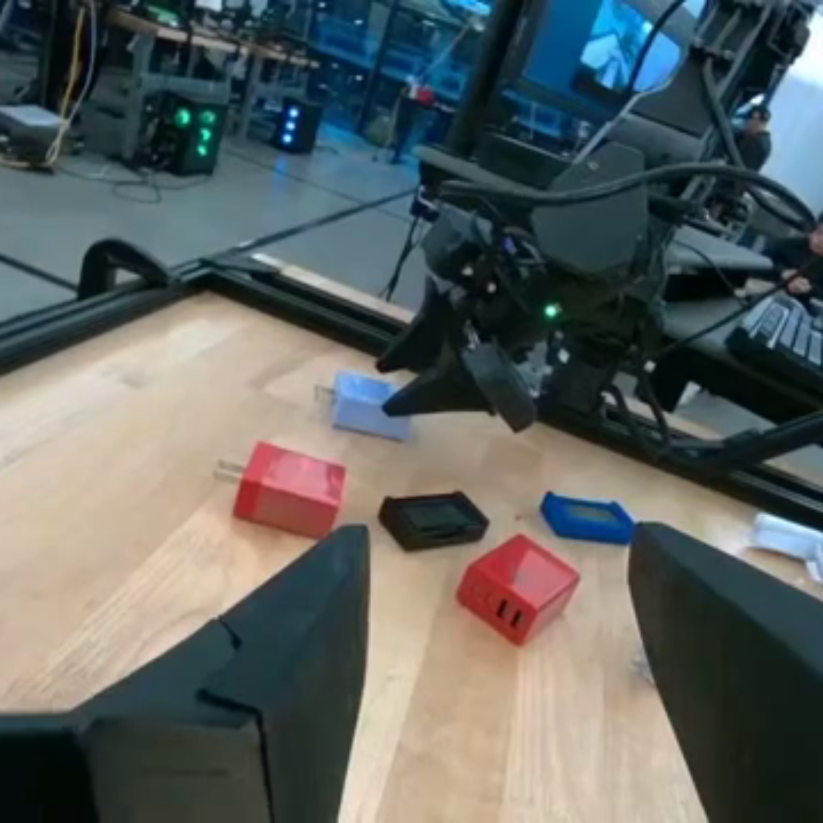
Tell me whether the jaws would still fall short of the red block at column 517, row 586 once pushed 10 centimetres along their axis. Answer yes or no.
Yes.

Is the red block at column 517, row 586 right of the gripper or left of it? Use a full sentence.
Relative to the end effector, the red block at column 517, row 586 falls on the right.

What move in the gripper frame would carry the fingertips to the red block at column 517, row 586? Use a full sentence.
In the end effector's own frame, reaching the red block at column 517, row 586 takes a move of 3.6 centimetres right, 16.3 centimetres down and 24.4 centimetres forward.

